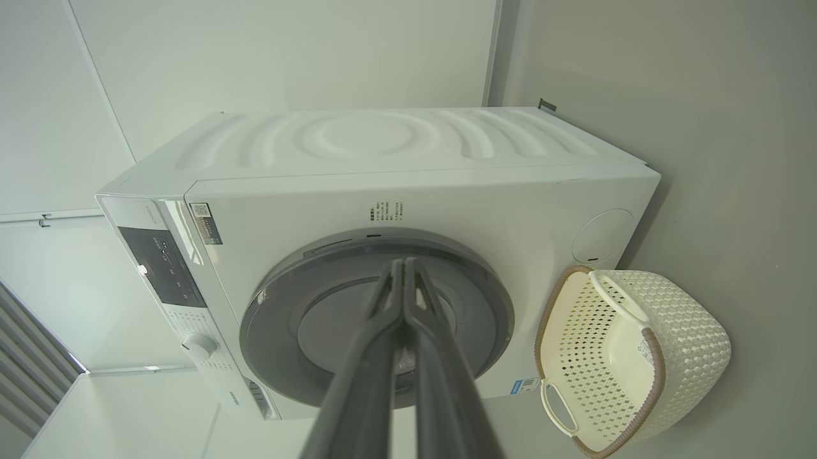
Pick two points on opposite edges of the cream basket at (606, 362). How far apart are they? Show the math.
Physical size ≈ 31.1 cm
Endpoints: (550, 419), (680, 289)
Size in pixels = √((680 - 550)² + (419 - 289)²) = 184 px
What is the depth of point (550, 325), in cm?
60.7
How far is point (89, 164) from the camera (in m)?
0.94
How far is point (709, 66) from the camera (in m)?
0.41
